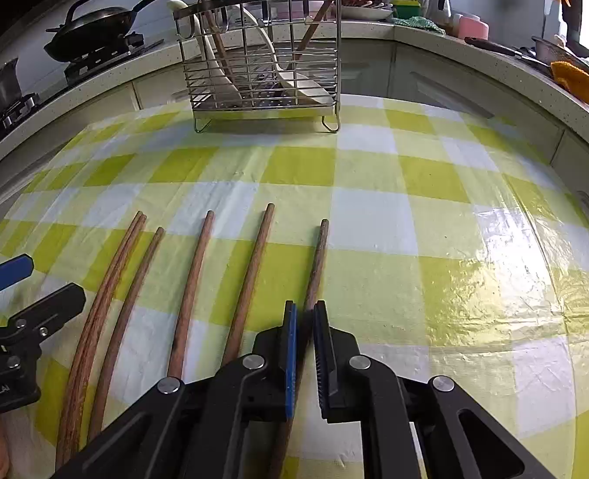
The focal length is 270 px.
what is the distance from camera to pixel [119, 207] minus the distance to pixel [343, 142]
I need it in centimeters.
around -3.9 cm
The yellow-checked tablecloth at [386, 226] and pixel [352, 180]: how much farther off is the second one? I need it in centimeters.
around 3.2 cm
